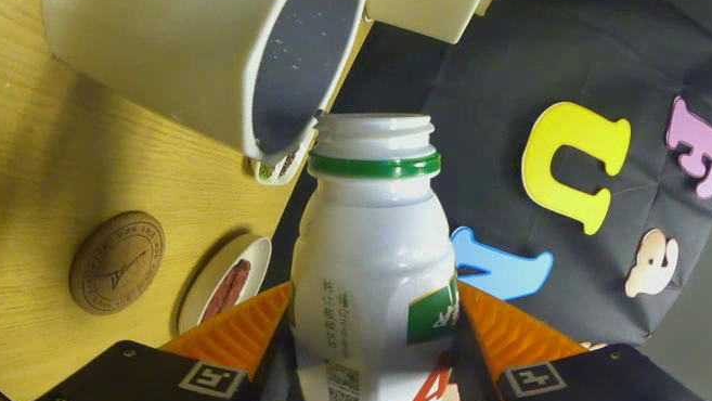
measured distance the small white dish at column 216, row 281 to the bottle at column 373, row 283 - 25.6 cm
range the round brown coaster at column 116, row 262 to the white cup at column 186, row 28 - 18.8 cm
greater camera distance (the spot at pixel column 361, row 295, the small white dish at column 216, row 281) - the small white dish at column 216, row 281
